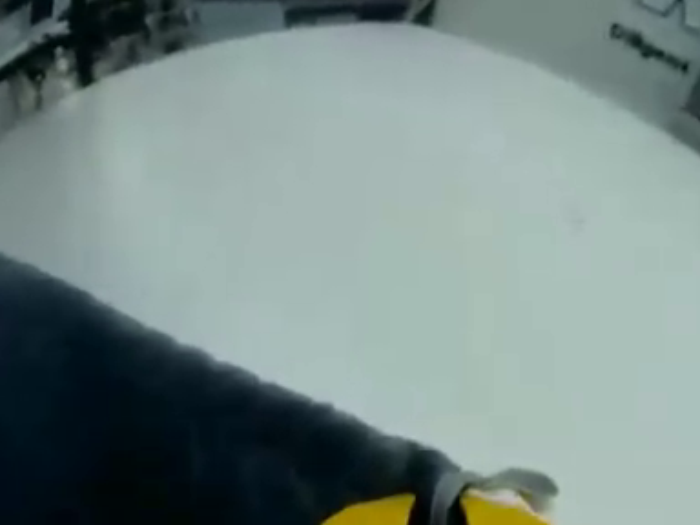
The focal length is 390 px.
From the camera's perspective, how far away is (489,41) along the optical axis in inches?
84.04

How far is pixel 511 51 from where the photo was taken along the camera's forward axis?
2072 mm

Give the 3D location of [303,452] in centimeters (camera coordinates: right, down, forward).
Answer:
(-1.8, 6.4, 12.1)

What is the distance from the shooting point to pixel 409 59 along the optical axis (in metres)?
0.556

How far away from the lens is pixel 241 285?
7.37 inches

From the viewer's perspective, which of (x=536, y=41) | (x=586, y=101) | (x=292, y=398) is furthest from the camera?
(x=536, y=41)

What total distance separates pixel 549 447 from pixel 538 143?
1.052 ft

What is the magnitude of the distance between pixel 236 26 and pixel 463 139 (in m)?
2.351

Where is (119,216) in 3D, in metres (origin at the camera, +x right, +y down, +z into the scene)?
(-0.159, -0.037, 0.230)

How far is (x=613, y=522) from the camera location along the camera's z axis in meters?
0.100

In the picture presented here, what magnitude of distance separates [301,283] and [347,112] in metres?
0.227

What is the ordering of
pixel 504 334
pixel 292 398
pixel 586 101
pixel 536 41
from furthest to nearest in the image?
pixel 536 41 → pixel 586 101 → pixel 504 334 → pixel 292 398

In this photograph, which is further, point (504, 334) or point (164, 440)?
point (504, 334)

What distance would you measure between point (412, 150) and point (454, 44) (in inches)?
24.01

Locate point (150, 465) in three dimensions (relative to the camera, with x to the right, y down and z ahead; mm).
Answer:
(-76, 68, 112)

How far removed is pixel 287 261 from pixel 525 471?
0.492 feet

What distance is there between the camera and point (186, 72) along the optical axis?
1.588 feet

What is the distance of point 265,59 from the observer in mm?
514

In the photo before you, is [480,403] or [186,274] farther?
[186,274]

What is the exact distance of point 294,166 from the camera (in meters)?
0.272

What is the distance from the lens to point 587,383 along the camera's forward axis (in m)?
0.150

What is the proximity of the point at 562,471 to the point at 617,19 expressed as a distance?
2.452 meters
